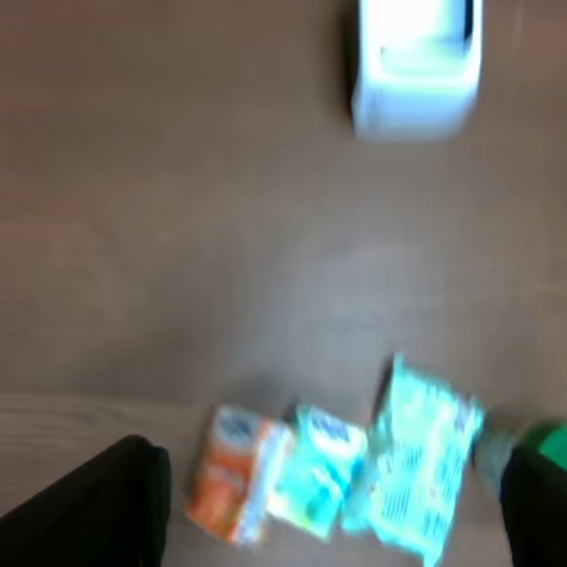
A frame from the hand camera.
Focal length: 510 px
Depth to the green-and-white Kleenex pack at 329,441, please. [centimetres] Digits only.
33.9
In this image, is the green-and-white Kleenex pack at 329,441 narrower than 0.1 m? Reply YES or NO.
YES
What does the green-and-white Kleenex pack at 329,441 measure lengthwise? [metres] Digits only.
0.072
